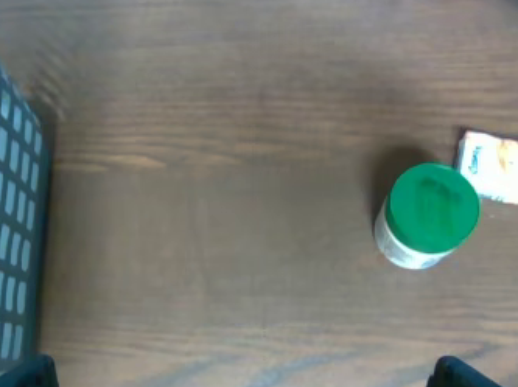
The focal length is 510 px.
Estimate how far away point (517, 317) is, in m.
0.423
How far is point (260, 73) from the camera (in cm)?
52.0
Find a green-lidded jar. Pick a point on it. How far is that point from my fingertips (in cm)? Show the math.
Where the fingertips would meet: pixel (233, 384), depth ≈ 9.5 cm
Green-lidded jar: pixel (430, 212), depth ≈ 37.1 cm
Ahead = object depth - fingertip depth = 37.1 - 9.5 = 27.6 cm
Right of the fingertips ≈ 14.2 cm
Down from the fingertips ≈ -2.9 cm
Distance = √(ahead² + right² + down²) = √(27.6² + 14.2² + (-2.9)²) = 31.2 cm
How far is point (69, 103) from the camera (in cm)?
53.3
